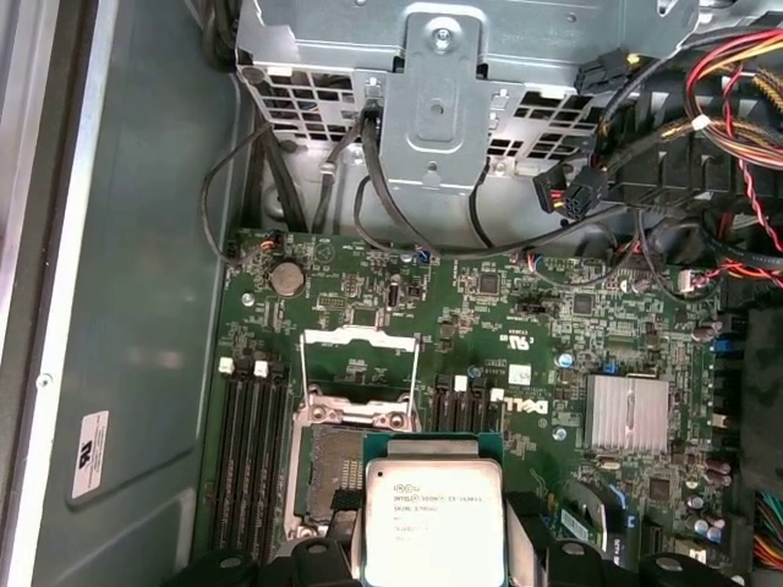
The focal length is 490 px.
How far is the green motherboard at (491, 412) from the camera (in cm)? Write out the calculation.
Actual size ≈ 30.1 cm
Opposite edges: (211, 392), (710, 428)
Size in pixels = √((710 − 211)² + (428 − 392)²) = 500 px
Depth = focal length × actual size / size in pixels = 490 × 30.1 / 500 = 29.5 cm
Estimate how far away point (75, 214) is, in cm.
15.0
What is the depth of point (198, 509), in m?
0.286
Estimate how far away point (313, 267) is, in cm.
29.9
